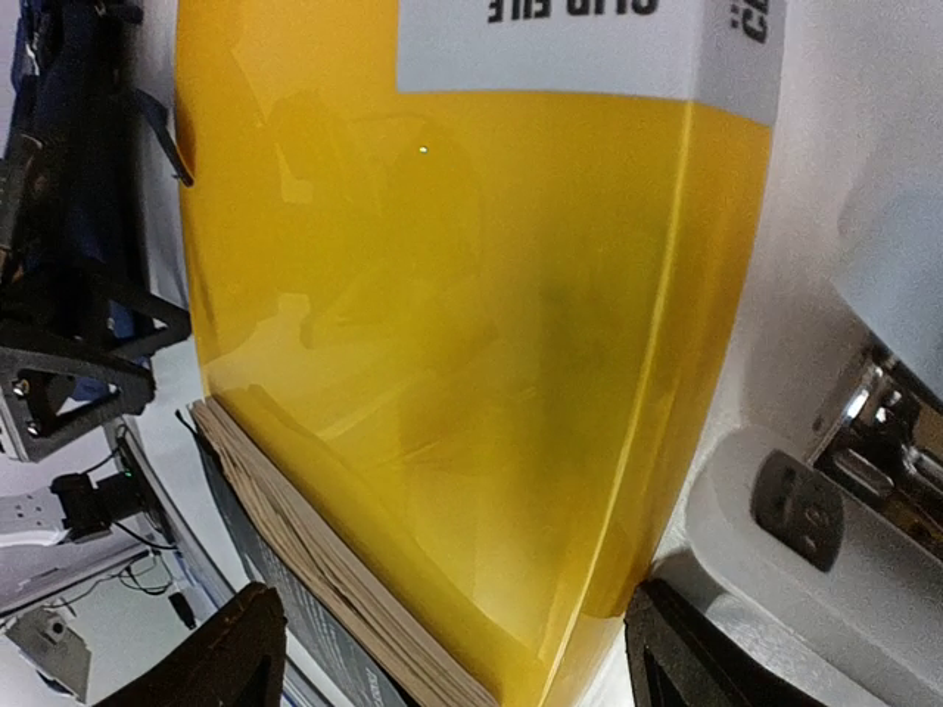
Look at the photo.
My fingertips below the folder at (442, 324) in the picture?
yes
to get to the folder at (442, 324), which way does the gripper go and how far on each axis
6 millimetres to the left, 49 millimetres up and 29 millimetres forward
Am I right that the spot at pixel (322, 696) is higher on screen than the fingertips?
no
